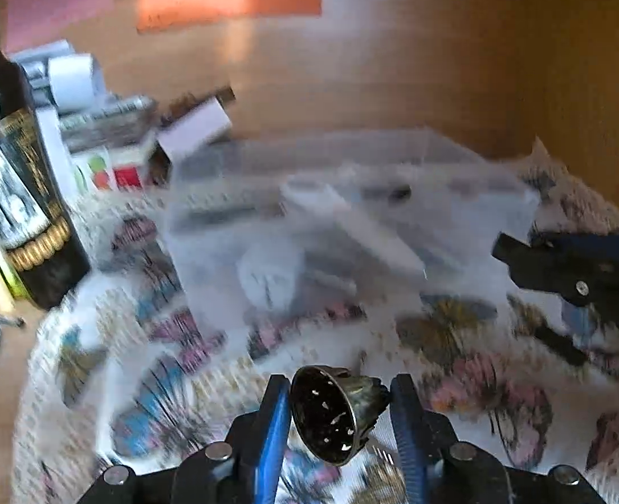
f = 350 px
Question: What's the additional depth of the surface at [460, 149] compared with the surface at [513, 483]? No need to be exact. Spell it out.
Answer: twenty-four centimetres

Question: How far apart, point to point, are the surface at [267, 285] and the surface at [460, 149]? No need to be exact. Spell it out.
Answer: twenty-two centimetres

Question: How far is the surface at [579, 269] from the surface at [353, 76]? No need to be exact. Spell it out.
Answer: thirty-seven centimetres

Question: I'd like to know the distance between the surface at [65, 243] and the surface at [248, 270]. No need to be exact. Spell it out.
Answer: eighteen centimetres

